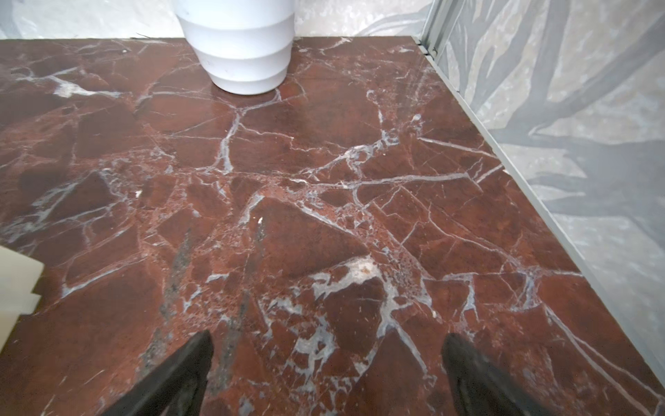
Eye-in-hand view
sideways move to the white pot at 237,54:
Left 3 in.
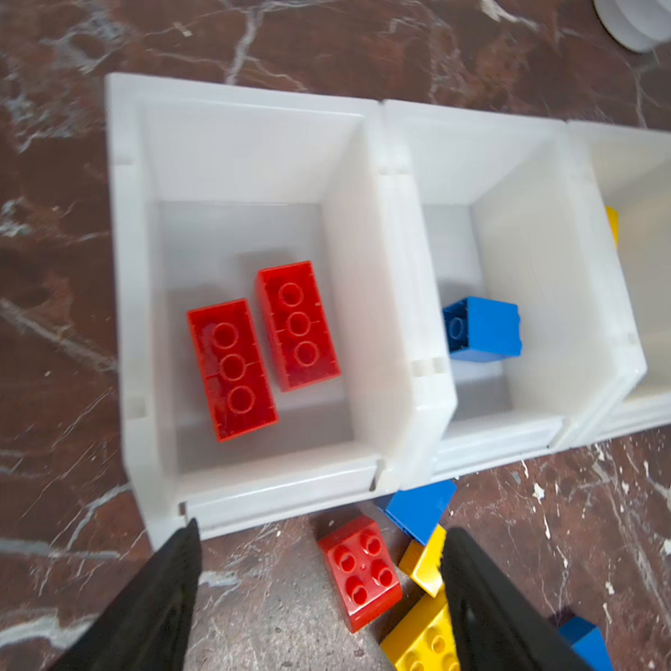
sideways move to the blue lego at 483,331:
Right 4 in.
